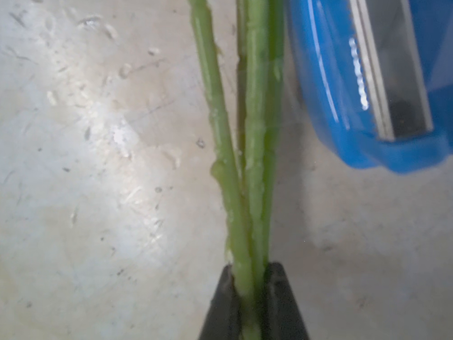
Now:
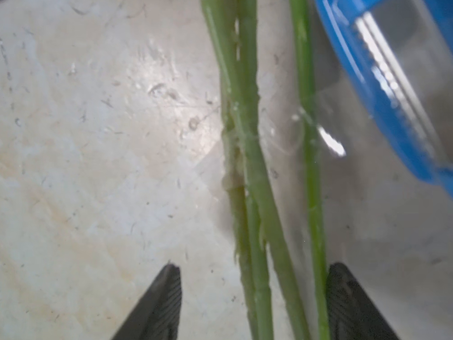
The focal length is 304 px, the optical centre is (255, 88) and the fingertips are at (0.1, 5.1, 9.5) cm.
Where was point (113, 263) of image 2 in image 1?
out of view
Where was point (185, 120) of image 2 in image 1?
[117, 65]
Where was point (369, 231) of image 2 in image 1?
[278, 214]
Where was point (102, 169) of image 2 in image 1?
out of view
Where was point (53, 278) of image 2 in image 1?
out of view
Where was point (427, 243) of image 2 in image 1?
[324, 231]
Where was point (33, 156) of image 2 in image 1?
out of view
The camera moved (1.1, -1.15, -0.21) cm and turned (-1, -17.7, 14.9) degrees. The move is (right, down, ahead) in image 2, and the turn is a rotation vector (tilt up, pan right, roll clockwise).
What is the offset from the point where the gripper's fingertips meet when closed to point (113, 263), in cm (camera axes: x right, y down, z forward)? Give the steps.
In image 1: out of view, so can't triangulate
Estimated depth ≈ 13.2 cm
Right of the camera ≈ -6.2 cm
Down from the camera ≈ 7.1 cm
Offset = (right, down, depth) - fingertips = (-6.2, 7.1, 13.2) - (0.1, 5.1, 9.5) = (-6.3, 2.0, 3.7) cm
If I closed now, would that point be between the fingertips? no
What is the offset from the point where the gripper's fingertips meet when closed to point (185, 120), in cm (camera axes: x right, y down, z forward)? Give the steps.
In image 1: (117, 65)
Lens distortion: small, but non-square pixels can throw off triangulation
Estimated depth ≈ 10.6 cm
Right of the camera = (x - centre x) · depth / focal length = (185 - 255) · 10.6 / 304 = -2.4 cm
Down from the camera = (y - centre y) · depth / focal length = (120 - 88) · 10.6 / 304 = 1.1 cm
Offset = (right, down, depth) - fingertips = (-2.4, 1.1, 10.6) - (0.1, 5.1, 9.5) = (-2.5, -4.0, 1.1) cm
If I closed now, would that point be between the fingertips? no
